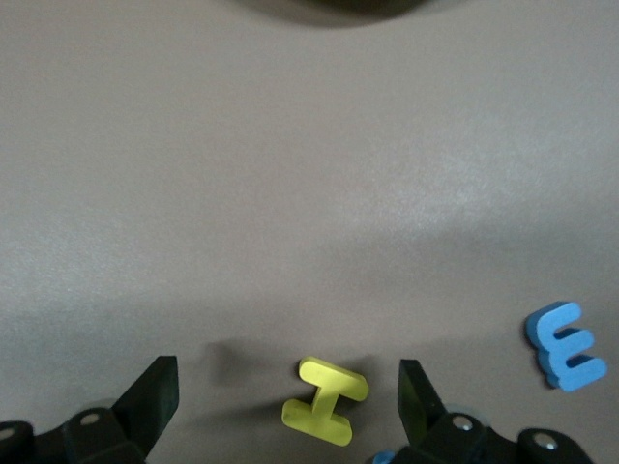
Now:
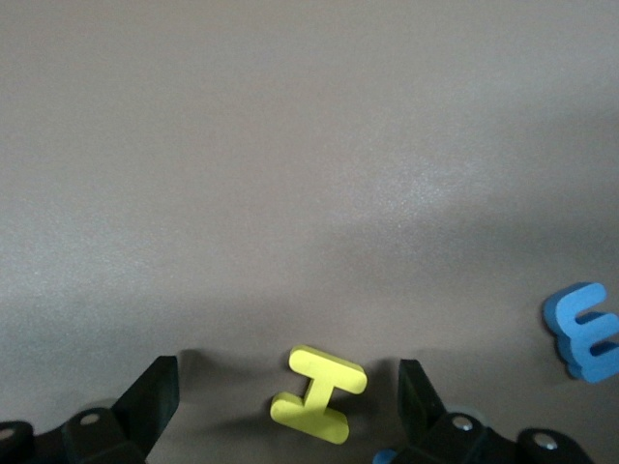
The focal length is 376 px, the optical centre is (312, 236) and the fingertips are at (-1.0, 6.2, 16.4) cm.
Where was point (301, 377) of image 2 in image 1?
[309, 385]
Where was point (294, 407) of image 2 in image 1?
[303, 413]
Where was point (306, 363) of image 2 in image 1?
[314, 374]
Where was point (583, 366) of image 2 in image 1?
[560, 377]
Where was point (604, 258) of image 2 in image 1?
[581, 280]
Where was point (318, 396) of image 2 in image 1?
[325, 403]
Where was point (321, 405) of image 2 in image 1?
[328, 411]
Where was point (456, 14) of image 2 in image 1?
[450, 59]
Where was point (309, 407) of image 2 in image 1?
[316, 413]
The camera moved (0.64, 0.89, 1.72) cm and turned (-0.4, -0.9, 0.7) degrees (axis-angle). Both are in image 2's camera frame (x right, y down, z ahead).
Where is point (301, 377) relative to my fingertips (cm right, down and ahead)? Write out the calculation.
Match in image 1: (309, 385)
Lens distortion: small
Without the rotation = (309, 385) rotated by (0.4, 0.9, -0.7) degrees = (317, 382)
Disparity in x = 317 - 301 = 16 px
Pixels from centre = 317 - 312 = 5 px
Depth = (focal length · move right - pixels from centre · move ahead) / disparity = (376 · 0.64 - 5 · 1.72) / 16 = (240.64 - 8.6) / 16 = 232.04 / 16 = 14.5 cm
Right of the camera = (x - centre x) · depth / focal length = (301 - 312) · 14.5 / 376 = -0.4 cm
Down from the camera = (y - centre y) · depth / focal length = (377 - 236) · 14.5 / 376 = 5.4 cm
Offset = (right, down, depth) - fingertips = (-0.4, 5.4, 14.5) - (-1.0, 6.2, 16.4) = (0.6, -0.8, -1.9) cm
Is that point where the fingertips would close? yes
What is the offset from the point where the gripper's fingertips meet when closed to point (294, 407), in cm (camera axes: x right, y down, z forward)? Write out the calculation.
Match in image 1: (303, 413)
Lens distortion: small
Without the rotation = (303, 413) rotated by (0.4, 0.9, -0.7) degrees = (311, 410)
Disparity in x = 311 - 294 = 17 px
Pixels from centre = 311 - 312 = -1 px
Depth = (focal length · move right - pixels from centre · move ahead) / disparity = (376 · 0.64 - (-1) · 1.72) / 17 = (240.64 - (-1.72)) / 17 = 242.36 / 17 = 14.3 cm
Right of the camera = (x - centre x) · depth / focal length = (294 - 312) · 14.3 / 376 = -0.7 cm
Down from the camera = (y - centre y) · depth / focal length = (407 - 236) · 14.3 / 376 = 6.5 cm
Offset = (right, down, depth) - fingertips = (-0.7, 6.5, 14.3) - (-1.0, 6.2, 16.4) = (0.3, 0.3, -2.1) cm
Is that point where the fingertips would close? yes
